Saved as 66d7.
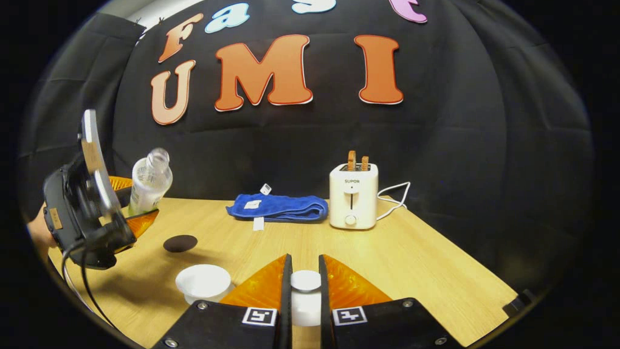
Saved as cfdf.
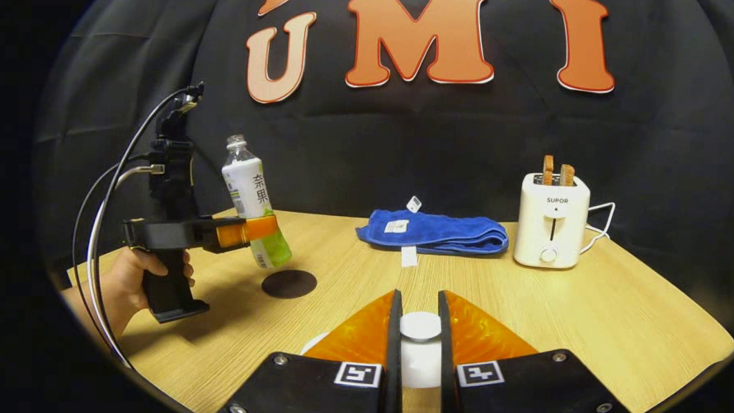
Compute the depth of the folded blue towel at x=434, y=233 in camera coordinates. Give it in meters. 0.557 m
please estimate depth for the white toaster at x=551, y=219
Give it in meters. 0.349 m
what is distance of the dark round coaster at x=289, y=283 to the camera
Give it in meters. 0.433 m
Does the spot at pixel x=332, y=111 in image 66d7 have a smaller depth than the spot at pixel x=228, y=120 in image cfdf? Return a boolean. True
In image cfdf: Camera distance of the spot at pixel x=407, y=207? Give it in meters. 0.704 m
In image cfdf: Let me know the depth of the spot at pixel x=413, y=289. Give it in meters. 0.401 m
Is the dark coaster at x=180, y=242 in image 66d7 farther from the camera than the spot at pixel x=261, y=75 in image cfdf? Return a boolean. False
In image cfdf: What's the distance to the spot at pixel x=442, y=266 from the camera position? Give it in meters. 0.467 m
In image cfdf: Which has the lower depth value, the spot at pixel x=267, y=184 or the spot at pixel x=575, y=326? The spot at pixel x=575, y=326
